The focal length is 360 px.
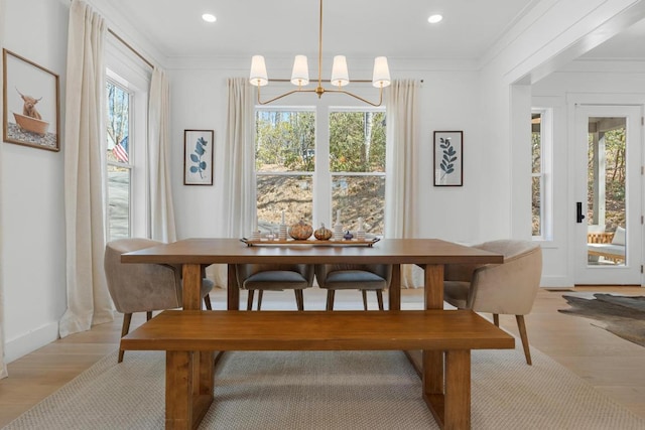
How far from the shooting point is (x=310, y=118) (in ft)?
15.1

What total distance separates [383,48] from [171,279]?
3509 mm

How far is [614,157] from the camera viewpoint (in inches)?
182

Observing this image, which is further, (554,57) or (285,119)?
(285,119)

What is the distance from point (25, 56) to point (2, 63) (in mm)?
313

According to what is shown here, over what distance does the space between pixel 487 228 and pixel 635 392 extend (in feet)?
8.39

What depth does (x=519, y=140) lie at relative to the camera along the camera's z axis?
12.4 feet

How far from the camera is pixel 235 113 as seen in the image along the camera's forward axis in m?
4.36

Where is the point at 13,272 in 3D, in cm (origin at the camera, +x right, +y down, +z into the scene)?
(-202, 37, 233)

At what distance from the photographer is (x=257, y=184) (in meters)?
4.62

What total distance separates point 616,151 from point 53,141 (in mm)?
6112

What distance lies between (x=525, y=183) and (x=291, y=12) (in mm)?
2963

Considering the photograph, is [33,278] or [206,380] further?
[33,278]

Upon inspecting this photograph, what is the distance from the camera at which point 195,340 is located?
4.58 feet

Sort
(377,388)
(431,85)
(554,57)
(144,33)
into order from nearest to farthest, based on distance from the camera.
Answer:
(377,388) → (554,57) → (144,33) → (431,85)

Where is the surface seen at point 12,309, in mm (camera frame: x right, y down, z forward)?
(-2014, 616, 2322)

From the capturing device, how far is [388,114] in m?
4.43

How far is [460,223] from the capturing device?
458 centimetres

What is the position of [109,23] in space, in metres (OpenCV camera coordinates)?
(-1.96, -1.76, 3.29)

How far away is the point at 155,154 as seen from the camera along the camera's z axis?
402 cm

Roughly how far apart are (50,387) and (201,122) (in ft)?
10.7

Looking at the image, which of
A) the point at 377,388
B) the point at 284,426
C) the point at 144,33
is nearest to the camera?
the point at 284,426
